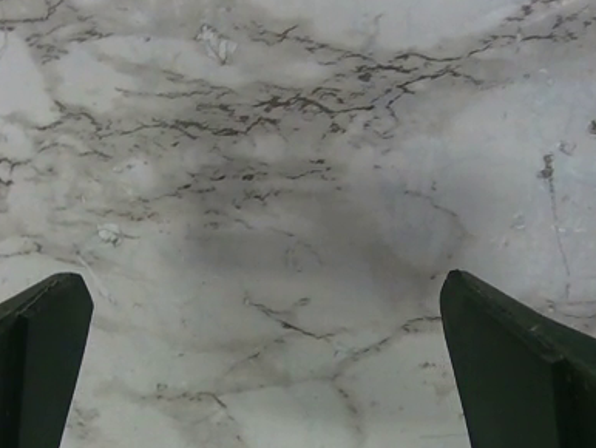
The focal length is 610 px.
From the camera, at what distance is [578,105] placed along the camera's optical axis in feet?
0.53

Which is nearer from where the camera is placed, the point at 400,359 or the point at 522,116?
the point at 522,116

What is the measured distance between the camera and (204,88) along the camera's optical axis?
17.4 centimetres

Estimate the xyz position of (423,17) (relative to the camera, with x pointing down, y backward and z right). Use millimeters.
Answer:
(-55, -161, 34)

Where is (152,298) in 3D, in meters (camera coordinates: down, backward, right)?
(0.024, -0.198, -0.048)

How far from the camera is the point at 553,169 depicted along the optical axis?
0.553 ft

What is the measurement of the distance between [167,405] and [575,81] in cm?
16.4

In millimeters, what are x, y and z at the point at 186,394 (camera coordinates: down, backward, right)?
(58, -208, -38)

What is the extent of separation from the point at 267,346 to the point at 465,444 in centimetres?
7.2

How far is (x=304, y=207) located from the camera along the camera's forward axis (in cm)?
18.1

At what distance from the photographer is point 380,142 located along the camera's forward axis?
0.566 feet

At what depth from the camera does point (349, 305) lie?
18.9 cm

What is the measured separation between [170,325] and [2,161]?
75 millimetres

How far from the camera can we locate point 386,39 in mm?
164

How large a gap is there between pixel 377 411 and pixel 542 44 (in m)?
0.12

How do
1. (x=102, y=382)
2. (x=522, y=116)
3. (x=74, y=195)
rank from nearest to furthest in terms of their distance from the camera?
(x=522, y=116) < (x=74, y=195) < (x=102, y=382)

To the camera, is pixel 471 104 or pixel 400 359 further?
pixel 400 359

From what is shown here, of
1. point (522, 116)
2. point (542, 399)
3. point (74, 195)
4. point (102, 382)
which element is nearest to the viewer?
point (542, 399)

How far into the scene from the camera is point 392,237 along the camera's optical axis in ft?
0.59

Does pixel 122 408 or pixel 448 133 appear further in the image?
pixel 122 408

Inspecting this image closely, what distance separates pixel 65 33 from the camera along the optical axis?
0.17 metres

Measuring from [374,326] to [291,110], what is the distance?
2.82 inches

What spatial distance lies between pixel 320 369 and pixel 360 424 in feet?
0.08
